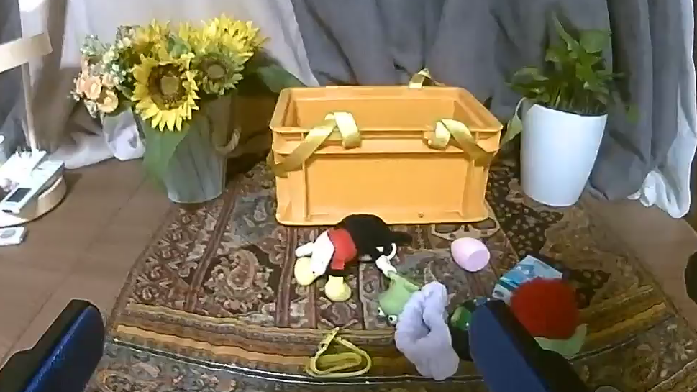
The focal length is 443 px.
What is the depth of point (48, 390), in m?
0.074
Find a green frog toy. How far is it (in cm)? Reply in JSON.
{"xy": [396, 301], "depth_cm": 41.4}
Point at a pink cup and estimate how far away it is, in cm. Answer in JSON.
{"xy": [471, 254], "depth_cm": 47.0}
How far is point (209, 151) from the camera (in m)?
0.631
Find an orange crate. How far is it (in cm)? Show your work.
Pixel: (381, 157)
Edge pixels: (272, 156), (497, 153)
Apparent size = √((497 − 272)² + (156 − 153)²) = 225 px
Physical size ≈ 28.6 cm
Distance from the camera = focal length × physical size ÷ apparent size = 443 × 28.6 ÷ 225 = 56.3 cm
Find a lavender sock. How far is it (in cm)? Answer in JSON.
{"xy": [427, 332], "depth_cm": 35.3}
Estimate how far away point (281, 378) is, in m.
0.371
